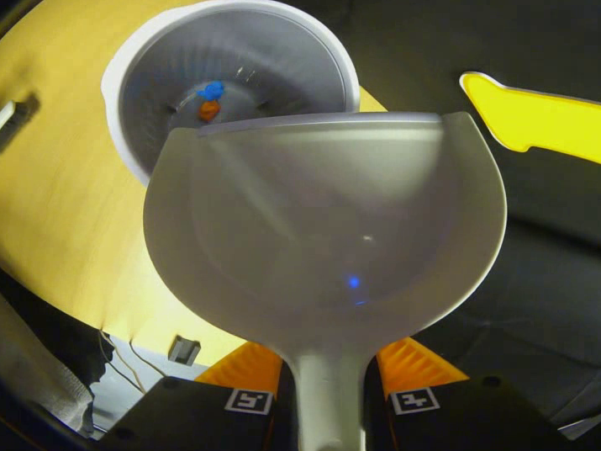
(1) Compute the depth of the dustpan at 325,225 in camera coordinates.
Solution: about 17.0 cm
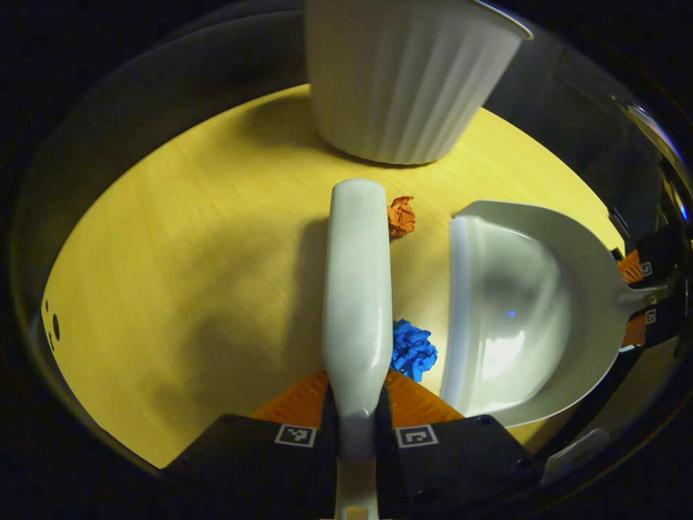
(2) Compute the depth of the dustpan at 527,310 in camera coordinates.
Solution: about 16.6 cm
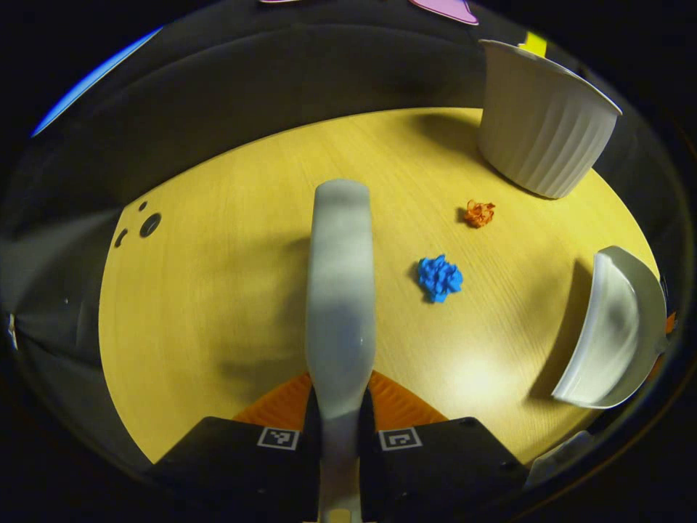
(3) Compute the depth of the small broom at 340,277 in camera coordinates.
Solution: about 11.7 cm
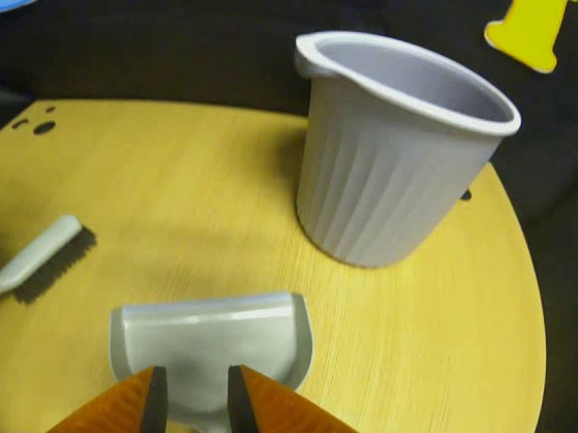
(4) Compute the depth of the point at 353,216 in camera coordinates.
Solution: about 32.8 cm
